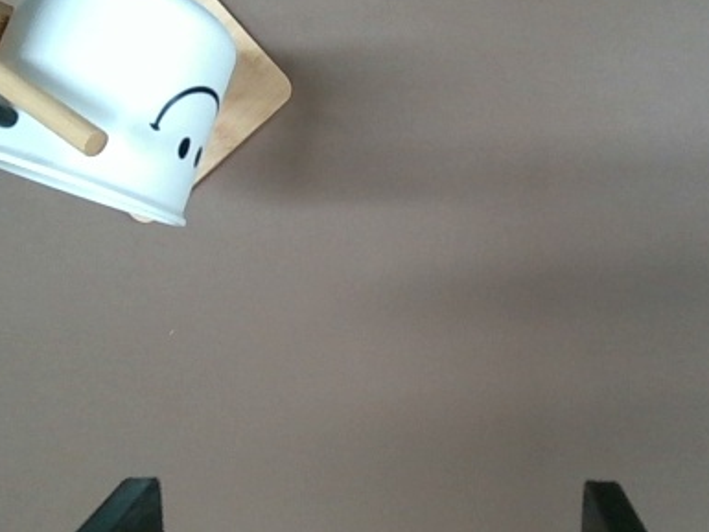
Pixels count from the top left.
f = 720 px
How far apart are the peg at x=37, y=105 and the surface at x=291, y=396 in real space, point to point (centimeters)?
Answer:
39.9
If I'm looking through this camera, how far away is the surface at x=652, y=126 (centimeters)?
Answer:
55.9
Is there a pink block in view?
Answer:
no
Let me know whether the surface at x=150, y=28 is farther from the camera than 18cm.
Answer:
yes
